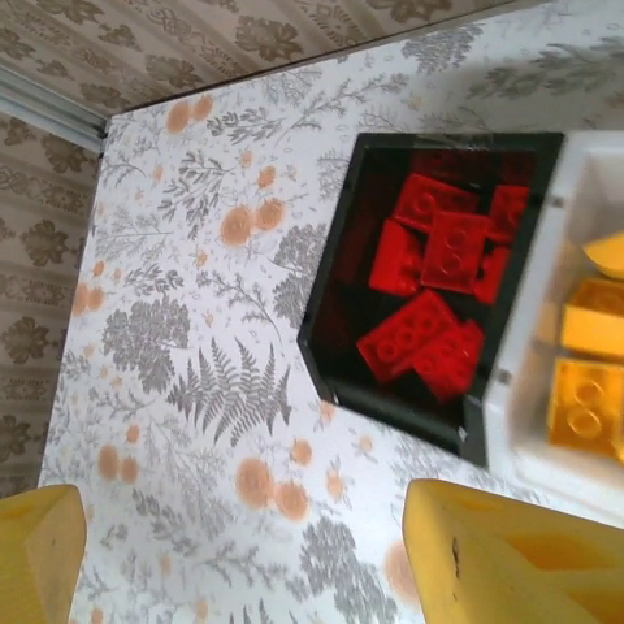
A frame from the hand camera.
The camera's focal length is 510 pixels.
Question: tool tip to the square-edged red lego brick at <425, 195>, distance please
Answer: 29.8 cm.

